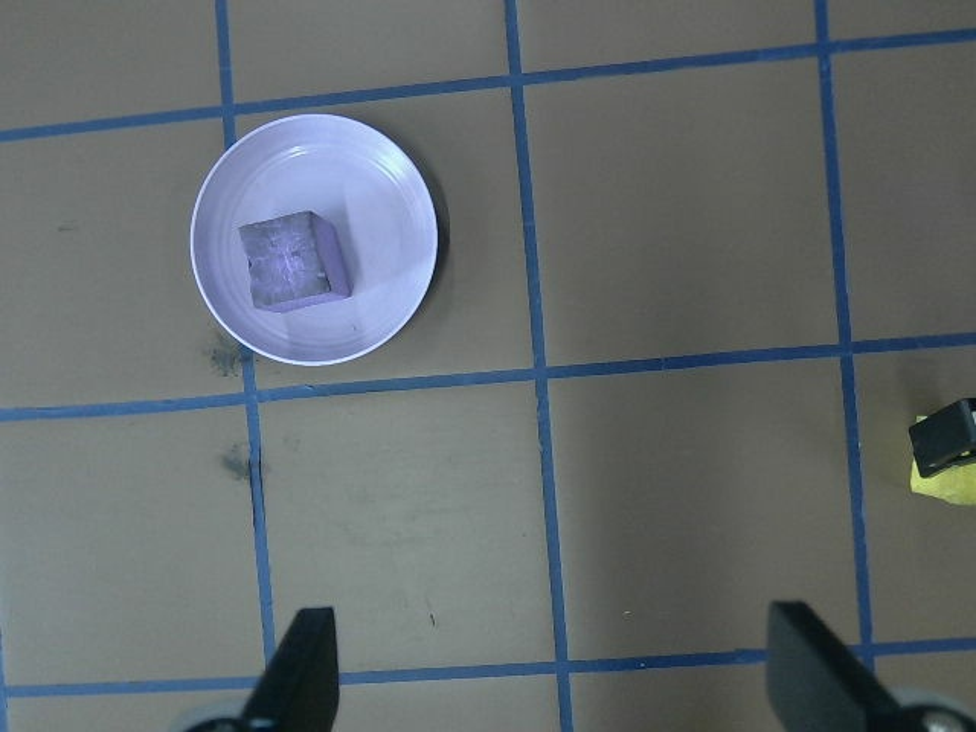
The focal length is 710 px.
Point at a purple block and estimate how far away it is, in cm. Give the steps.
Location: (296, 266)
Opposite edges: (250, 271), (341, 250)
Size in pixels = √((341 − 250)² + (271 − 250)²) = 93 px
True size ≈ 7.3 cm
Distance = focal length × true size ÷ size in pixels = 710 × 7.3 ÷ 93 = 55.7 cm
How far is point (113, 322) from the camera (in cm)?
59.5
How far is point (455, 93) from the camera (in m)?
0.576
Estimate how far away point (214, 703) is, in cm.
58.9
